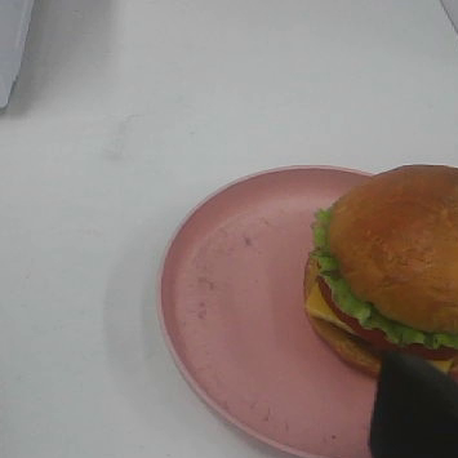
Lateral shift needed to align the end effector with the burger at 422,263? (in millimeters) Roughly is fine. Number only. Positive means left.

-117

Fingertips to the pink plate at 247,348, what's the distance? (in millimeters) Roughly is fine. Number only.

265

